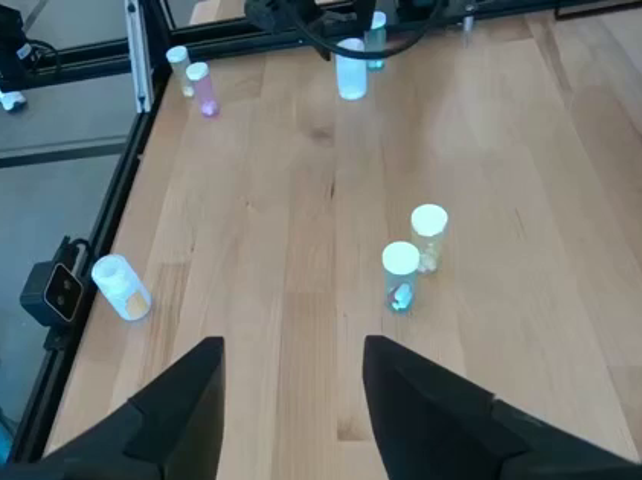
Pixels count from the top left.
Lateral offset direction of the white cap located at (430, 218) relative to the TCP: left or right? Tell me briefly. For the white cap located at (430, 218), it's right.
The small bottle located at (115, 276) right of the gripper? (Y/N) N
Compute the depth of the white cap located at (430, 218) in camera coordinates. Tell me briefly. That's 15.0 in.
